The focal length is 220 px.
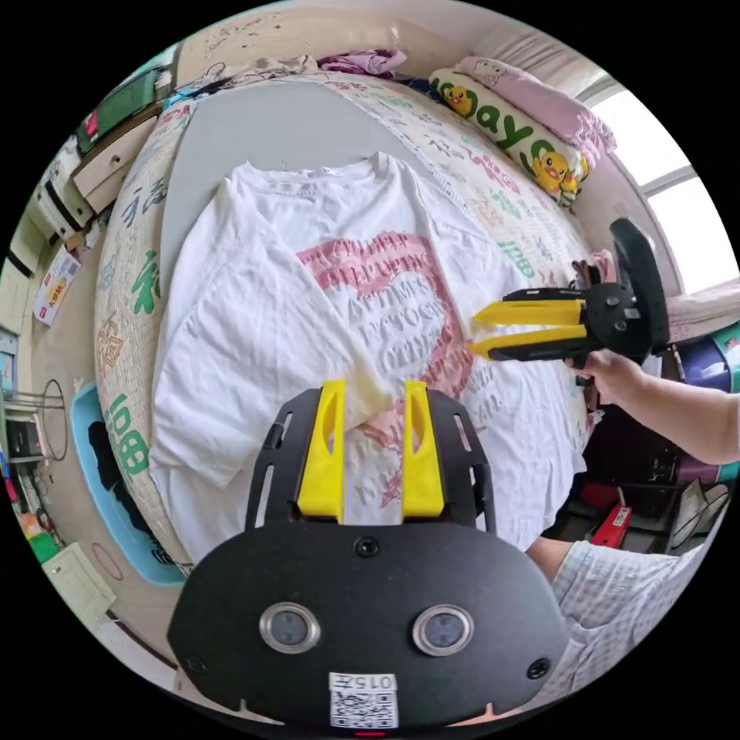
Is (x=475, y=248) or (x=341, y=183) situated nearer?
(x=341, y=183)

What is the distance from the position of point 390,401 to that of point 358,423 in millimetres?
38

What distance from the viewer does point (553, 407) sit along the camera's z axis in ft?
1.03

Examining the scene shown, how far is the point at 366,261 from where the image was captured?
0.23 m

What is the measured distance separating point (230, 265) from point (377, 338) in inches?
7.21

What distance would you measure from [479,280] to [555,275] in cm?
37.2

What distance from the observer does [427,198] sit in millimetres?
286

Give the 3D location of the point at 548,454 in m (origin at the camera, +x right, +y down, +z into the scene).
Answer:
(0.310, 0.137, 0.295)

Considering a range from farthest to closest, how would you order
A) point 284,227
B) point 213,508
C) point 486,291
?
1. point 486,291
2. point 284,227
3. point 213,508

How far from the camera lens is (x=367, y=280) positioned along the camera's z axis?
0.23m

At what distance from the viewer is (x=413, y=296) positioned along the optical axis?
24.2 centimetres

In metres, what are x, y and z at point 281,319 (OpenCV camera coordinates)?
(-0.091, -0.056, 0.197)

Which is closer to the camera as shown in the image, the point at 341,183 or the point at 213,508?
the point at 213,508

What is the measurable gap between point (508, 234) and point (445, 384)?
41.2cm

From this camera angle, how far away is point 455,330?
0.821 ft

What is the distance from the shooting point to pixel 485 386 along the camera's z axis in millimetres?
253

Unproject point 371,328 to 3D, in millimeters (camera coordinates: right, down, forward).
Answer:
(-3, -50, 222)

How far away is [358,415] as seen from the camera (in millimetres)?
207

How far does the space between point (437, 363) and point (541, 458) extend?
0.27 metres

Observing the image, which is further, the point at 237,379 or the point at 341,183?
the point at 341,183

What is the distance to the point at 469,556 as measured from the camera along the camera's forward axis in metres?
0.04

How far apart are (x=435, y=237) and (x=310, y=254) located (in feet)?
0.60

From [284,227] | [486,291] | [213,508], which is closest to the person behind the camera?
[213,508]
